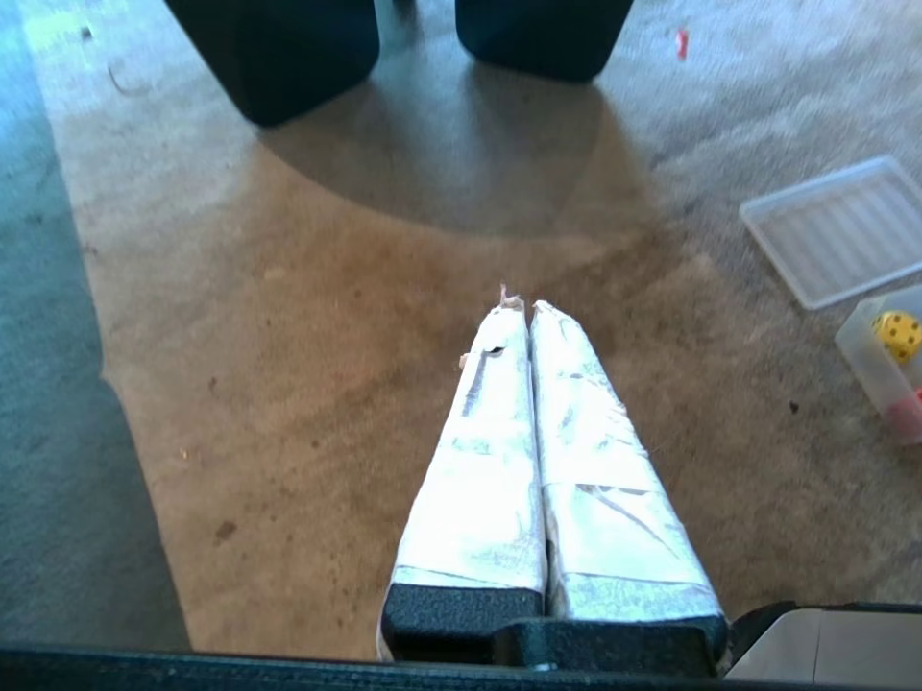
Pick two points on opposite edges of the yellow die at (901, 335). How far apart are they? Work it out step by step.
Actual size ≈ 6.0 cm
Edge pixels: (885, 312), (915, 353)
Size in the image = √((915 − 885)² + (353 − 312)²) = 51 px
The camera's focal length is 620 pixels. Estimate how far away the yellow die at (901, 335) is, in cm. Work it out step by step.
Distance from the camera = focal length × actual size / size in the image = 620 × 6.0 / 51 = 72.9 cm
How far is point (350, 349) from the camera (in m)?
0.818
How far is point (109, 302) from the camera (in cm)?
85.1
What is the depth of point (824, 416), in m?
0.776
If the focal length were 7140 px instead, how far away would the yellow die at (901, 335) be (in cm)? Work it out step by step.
Distance from the camera = focal length × actual size / size in the image = 7140 × 6.0 / 51 = 840.0 cm
